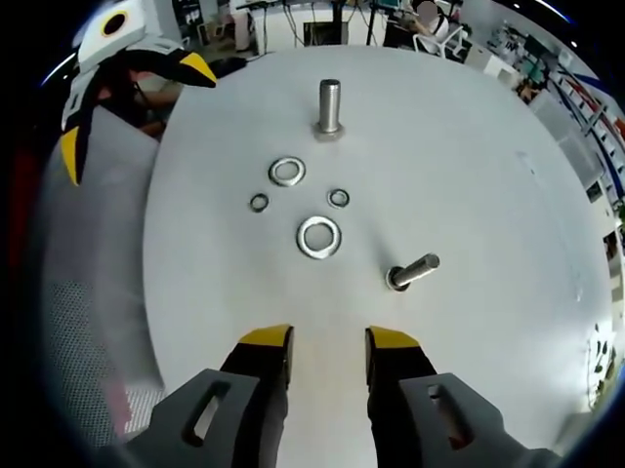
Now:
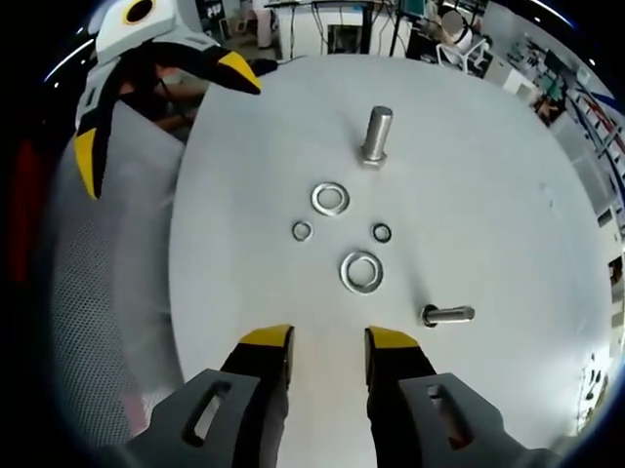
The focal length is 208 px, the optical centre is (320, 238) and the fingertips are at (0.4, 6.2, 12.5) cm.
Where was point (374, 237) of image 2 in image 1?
[331, 202]
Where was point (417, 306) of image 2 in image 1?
[381, 267]
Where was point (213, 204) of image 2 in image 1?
[182, 191]
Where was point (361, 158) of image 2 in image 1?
[318, 132]
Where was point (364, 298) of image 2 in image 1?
[325, 264]
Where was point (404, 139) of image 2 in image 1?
[364, 114]
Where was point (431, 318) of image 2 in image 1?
[397, 279]
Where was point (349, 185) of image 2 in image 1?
[306, 157]
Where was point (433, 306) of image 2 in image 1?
[399, 267]
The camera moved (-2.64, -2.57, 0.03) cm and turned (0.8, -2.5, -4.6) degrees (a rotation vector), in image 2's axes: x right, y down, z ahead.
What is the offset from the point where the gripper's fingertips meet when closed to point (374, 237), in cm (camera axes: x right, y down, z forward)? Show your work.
Match in image 1: (331, 202)
Lens distortion: small
With the camera's turn undone = (331, 202) rotated by (-0.8, 2.5, 4.6) degrees = (343, 206)
Parallax in x = 343 - 374 = -31 px
Pixels from centre = 343 - 320 = 23 px
Depth = (focal length * move right - pixels from centre * move ahead) / parallax = (208 * (-2.64) - 23 * 0.03) / (-31) = (-549.12 - 0.69) / (-31) = -549.81 / (-31) = 17.7 cm
Right of the camera = (x - centre x) * depth / focal length = (374 - 320) * 17.7 / 208 = 4.6 cm
Down from the camera = (y - centre y) * depth / focal length = (237 - 238) * 17.7 / 208 = -0.1 cm
Offset = (right, down, depth) - fingertips = (4.6, -0.1, 17.7) - (0.4, 6.2, 12.5) = (4.2, -6.3, 5.2) cm
Between the fingers? no
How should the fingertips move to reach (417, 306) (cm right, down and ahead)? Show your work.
Match in image 1: (381, 267)
Lens distortion: too large to triangulate
Estimated depth ~ 14.9 cm
Right of the camera ~ 7.9 cm
Down from the camera ~ 5.6 cm
Offset = (right, down, depth) - fingertips = (7.9, 5.6, 14.9) - (0.4, 6.2, 12.5) = (7.5, -0.6, 2.4) cm
Between the fingers? no
